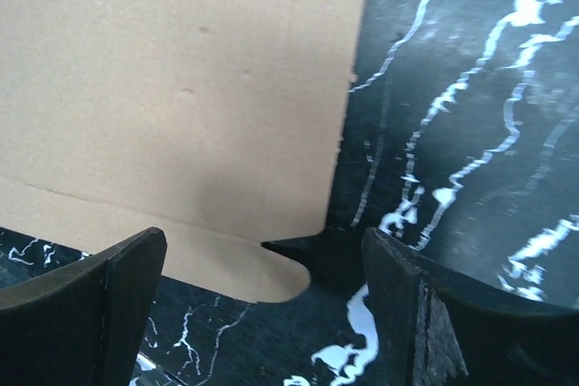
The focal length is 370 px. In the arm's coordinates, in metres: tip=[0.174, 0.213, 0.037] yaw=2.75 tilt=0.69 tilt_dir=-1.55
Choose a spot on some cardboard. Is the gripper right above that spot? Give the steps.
Cardboard: at (133, 106)
Where the gripper would land: (277, 219)
Error right in the picture ≈ -0.072 m
Error up in the picture ≈ 0.050 m
Picture right, in the arm's axes = (cos(yaw), sin(yaw)) = (cos(2.75), sin(2.75)) = (-0.924, 0.382)
Picture up, in the arm's axes = (-sin(yaw), cos(yaw)) = (-0.382, -0.924)
Move = error right × picture right + error up × picture up = -0.072 × (-0.924, 0.382) + 0.050 × (-0.382, -0.924) = (0.047, -0.074) m
New position = tip + move = (0.174, 0.213) + (0.047, -0.074) = (0.221, 0.139) m
Distance to move = √(0.047² + (-0.074)²) = 0.088 m
Lined up (within 0.02 m)? 0.088 ≥ 0.02, so no
